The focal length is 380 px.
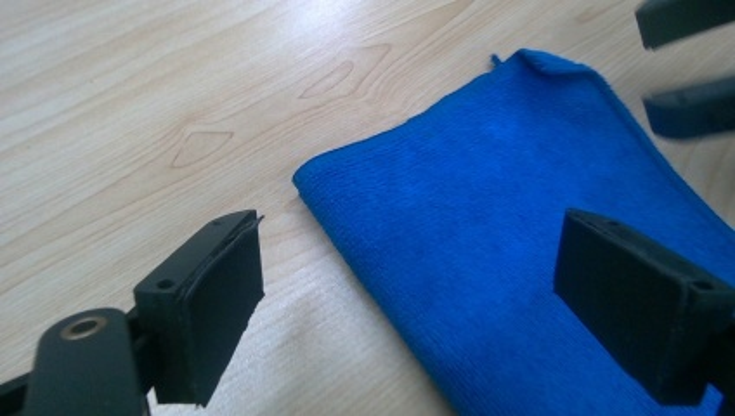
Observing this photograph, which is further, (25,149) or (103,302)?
(25,149)

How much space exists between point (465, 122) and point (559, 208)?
0.060 metres

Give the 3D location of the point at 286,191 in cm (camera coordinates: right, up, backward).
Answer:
(-3.6, 0.7, -16.8)

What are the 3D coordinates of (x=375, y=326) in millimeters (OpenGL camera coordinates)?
(3, -46, -146)

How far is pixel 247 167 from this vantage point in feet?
0.564

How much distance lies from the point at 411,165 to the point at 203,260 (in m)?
0.116

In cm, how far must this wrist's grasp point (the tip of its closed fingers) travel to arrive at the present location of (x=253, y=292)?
4.5

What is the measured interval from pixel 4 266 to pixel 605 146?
0.887 ft

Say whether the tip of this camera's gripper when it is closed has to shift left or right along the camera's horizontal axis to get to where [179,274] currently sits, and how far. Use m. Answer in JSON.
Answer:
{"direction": "left", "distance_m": 0.043}

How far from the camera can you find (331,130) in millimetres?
183

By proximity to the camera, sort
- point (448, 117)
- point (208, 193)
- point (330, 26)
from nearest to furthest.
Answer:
point (208, 193) < point (448, 117) < point (330, 26)

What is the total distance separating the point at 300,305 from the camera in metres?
0.148

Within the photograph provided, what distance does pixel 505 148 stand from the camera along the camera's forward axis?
183mm

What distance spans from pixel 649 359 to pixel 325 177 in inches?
4.74

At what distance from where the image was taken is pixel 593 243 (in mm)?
85

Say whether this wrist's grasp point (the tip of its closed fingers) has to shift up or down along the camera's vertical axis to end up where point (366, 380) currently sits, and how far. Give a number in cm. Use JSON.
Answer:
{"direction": "down", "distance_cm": 5.6}

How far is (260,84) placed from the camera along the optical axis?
0.631 ft

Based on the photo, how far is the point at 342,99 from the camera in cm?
19.1

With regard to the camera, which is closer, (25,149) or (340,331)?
(340,331)

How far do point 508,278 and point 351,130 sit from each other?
3.86 inches

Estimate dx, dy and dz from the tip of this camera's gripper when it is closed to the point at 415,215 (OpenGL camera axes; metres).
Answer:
(0.011, 0.004, -0.048)

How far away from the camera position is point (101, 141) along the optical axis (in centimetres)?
17.3

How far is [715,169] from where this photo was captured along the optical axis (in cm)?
18.7

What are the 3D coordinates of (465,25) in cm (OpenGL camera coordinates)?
(5.7, 10.7, -21.9)

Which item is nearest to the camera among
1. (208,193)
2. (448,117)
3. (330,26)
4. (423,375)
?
(423,375)

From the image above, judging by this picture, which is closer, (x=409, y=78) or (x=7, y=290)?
(x=7, y=290)

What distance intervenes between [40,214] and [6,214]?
0.013m
